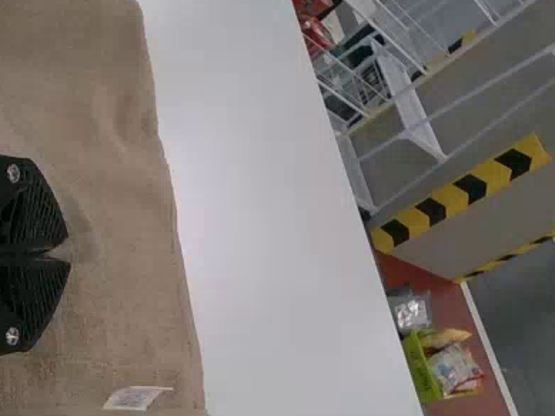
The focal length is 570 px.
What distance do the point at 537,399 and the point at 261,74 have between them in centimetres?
311.6

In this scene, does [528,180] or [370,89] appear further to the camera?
[370,89]

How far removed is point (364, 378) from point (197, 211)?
20.1 cm

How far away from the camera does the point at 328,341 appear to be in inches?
18.22

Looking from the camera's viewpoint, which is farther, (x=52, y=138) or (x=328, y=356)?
(x=328, y=356)

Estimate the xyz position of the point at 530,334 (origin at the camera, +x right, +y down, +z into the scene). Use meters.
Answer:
(1.629, 0.821, 3.629)

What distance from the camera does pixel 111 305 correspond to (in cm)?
31.7

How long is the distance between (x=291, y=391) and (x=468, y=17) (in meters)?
2.452

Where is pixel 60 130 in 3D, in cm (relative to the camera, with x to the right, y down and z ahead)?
(-13.9, -5.0, 35.8)

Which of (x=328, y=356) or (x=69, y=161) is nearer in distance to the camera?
(x=69, y=161)

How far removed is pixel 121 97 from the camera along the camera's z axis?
0.405 m

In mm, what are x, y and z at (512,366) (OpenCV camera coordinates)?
(1301, 885, 3090)

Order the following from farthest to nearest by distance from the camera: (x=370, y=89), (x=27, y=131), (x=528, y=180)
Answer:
(x=370, y=89) → (x=528, y=180) → (x=27, y=131)

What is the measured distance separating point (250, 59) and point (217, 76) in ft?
0.299

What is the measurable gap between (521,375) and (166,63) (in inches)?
125.19

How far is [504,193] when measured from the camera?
93.16 inches

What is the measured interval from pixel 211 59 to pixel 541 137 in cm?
194.1

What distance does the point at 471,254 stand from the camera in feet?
9.149

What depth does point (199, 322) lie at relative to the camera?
0.367 meters

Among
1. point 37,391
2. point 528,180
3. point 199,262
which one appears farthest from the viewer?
point 528,180

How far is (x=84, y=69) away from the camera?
38.8cm

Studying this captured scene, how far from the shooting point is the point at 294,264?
48.8cm

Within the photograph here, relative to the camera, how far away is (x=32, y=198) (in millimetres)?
174
